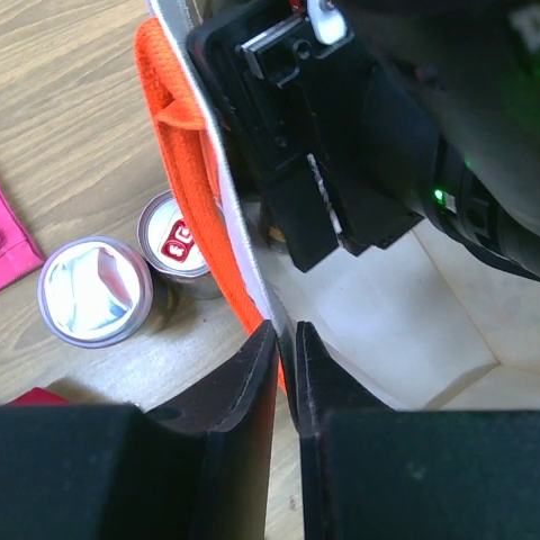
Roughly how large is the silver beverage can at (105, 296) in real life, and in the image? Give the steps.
Actual size ~ 5.5 cm
Opposite edges: (86, 238), (120, 341)
Size in pixels = sqrt((120 - 86)**2 + (341 - 238)**2) = 108 px
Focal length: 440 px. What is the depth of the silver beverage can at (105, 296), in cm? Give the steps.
Depth = focal length * actual size / size in pixels = 440 * 5.5 / 108 = 22.4 cm
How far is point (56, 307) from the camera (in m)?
0.215
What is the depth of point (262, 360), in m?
0.110
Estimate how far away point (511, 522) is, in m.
0.028
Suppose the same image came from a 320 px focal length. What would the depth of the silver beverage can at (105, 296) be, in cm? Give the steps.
Depth = focal length * actual size / size in pixels = 320 * 5.5 / 108 = 16.3 cm
